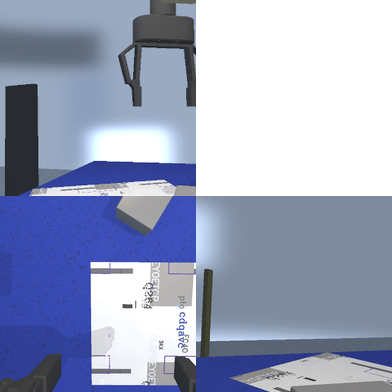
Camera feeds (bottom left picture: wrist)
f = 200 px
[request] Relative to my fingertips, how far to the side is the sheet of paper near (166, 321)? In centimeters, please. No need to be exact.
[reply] right: 8 cm
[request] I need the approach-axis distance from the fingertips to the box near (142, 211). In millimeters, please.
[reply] roughly 106 mm
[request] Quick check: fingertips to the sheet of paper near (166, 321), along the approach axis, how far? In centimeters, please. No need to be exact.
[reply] roughly 17 cm
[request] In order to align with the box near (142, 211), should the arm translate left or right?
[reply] right
